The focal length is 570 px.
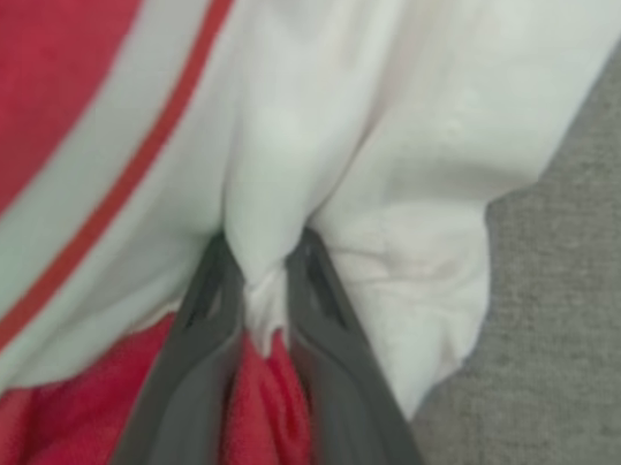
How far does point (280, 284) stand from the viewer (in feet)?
0.298

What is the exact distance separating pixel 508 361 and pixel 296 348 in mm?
38

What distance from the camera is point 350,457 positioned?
0.215ft

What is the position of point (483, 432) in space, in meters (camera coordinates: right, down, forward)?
(0.028, 0.032, 0.096)

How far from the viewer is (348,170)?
9.2cm

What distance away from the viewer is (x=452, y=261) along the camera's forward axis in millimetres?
95

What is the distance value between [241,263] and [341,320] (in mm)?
20

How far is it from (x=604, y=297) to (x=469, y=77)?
1.75 inches

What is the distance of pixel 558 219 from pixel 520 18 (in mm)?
36

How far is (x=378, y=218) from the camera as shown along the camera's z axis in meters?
0.095

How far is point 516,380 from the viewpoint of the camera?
0.320 feet

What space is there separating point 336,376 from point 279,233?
26mm

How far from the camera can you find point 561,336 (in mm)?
98

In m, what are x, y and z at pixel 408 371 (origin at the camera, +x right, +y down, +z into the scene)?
(0.015, 0.021, 0.089)

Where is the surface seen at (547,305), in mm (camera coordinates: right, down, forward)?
(39, 12, 99)

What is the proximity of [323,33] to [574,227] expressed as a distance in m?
0.054

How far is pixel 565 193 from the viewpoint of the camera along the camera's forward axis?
0.102 m

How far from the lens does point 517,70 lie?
8.5 cm
